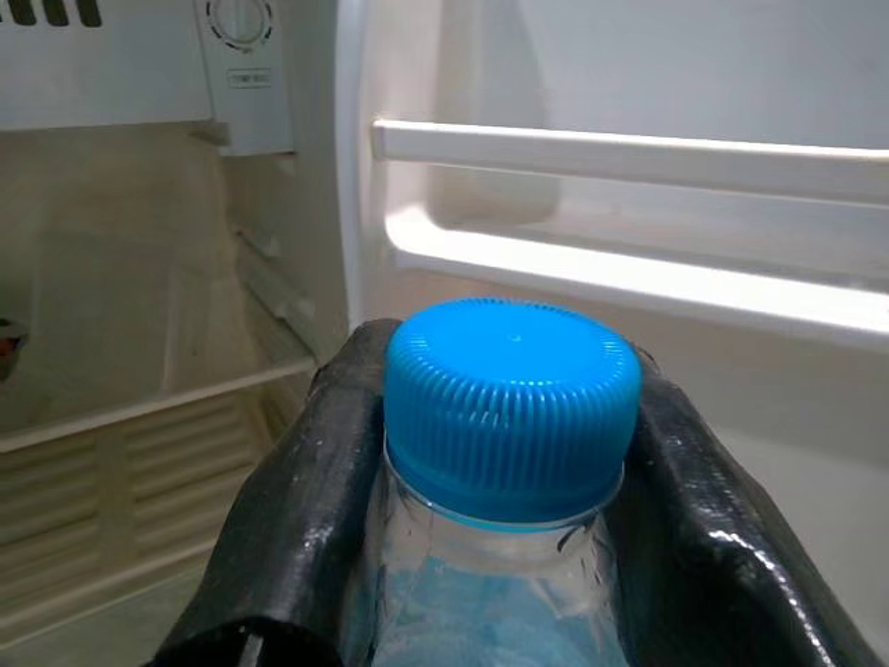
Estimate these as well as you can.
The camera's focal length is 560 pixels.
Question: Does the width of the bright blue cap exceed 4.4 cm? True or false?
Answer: false

